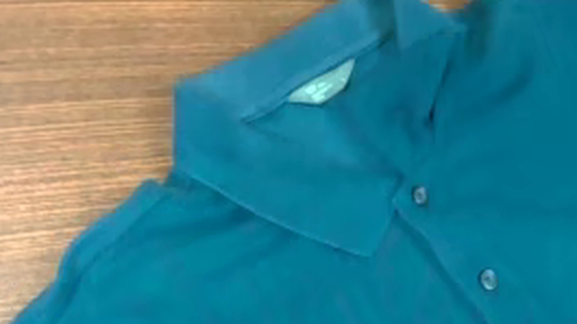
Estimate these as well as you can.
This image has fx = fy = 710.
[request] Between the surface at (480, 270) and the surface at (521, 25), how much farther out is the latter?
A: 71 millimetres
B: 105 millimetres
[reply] A
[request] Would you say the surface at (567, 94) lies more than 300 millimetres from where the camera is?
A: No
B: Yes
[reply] B
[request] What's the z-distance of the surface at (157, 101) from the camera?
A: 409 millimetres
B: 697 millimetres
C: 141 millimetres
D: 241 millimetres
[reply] A
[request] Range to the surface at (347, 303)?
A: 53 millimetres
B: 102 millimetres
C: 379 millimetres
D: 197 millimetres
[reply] C
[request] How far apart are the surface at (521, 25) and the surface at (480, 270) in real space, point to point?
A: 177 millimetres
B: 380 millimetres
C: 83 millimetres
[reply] A
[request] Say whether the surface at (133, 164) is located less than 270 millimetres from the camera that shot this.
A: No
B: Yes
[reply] A
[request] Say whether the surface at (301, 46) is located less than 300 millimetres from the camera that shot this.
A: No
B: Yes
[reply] A
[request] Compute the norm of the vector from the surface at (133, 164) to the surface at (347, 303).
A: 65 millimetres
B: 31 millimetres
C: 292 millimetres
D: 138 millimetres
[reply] D
